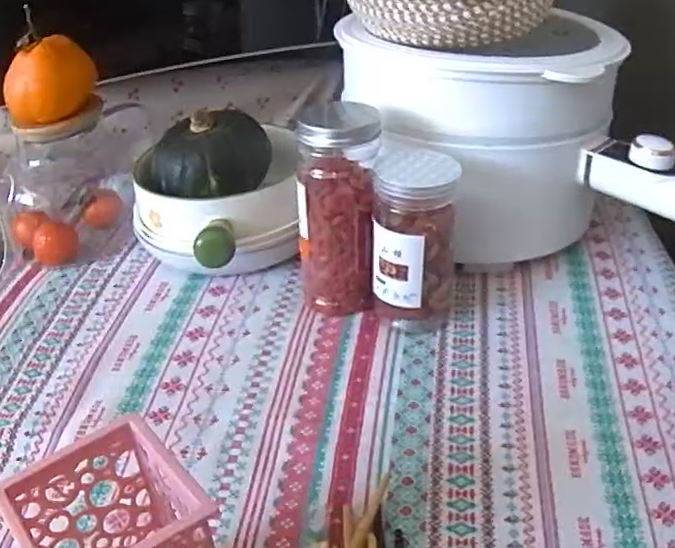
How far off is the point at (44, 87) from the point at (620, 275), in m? I get 0.508 metres.
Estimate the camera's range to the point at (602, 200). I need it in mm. The camera is 709 millimetres from the point at (602, 200).
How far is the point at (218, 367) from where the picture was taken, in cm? Around 51.3 centimetres.
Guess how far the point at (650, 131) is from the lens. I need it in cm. Maybe 71.4 centimetres.
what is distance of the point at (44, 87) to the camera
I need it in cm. That's 56.8 centimetres.
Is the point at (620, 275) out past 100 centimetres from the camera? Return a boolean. False
